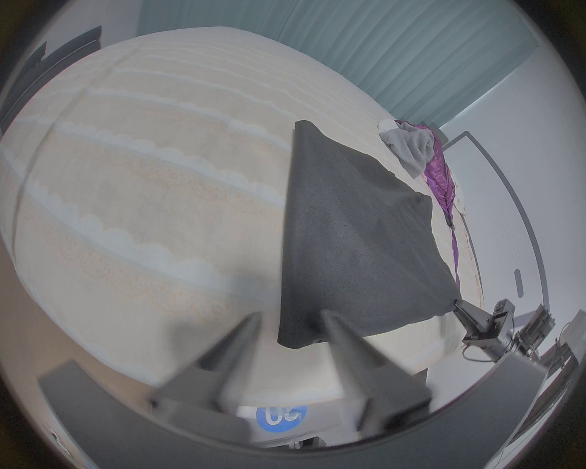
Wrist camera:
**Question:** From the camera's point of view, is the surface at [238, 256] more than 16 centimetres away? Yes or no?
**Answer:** no

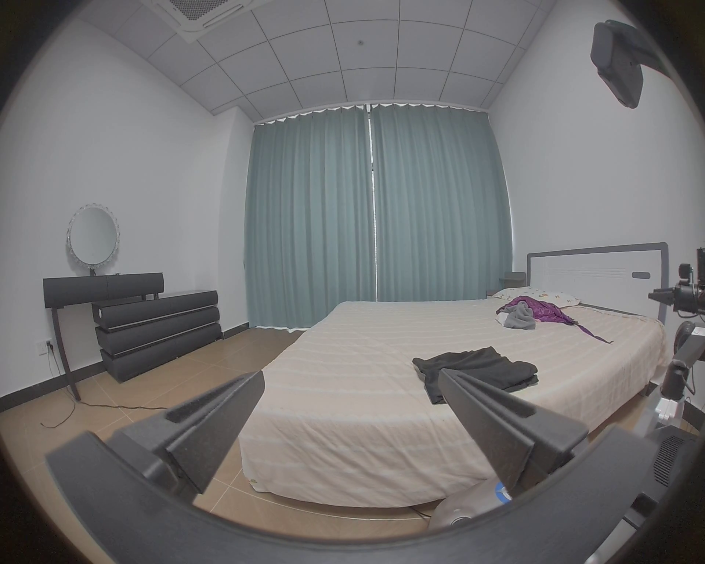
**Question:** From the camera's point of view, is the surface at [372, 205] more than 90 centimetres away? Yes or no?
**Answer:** yes

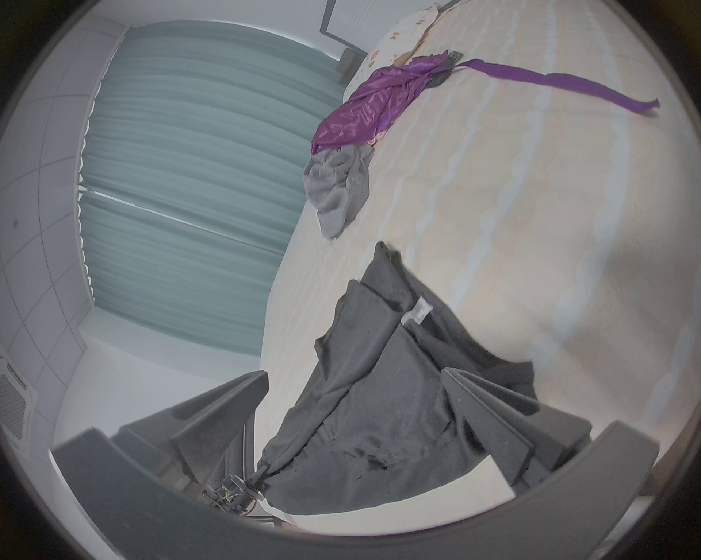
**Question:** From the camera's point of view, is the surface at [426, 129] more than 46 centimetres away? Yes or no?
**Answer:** no

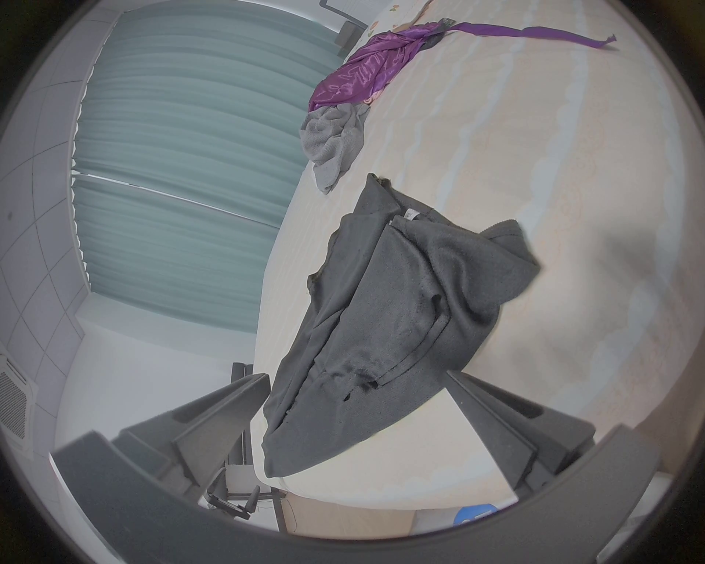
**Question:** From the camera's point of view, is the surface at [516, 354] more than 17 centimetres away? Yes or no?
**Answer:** no

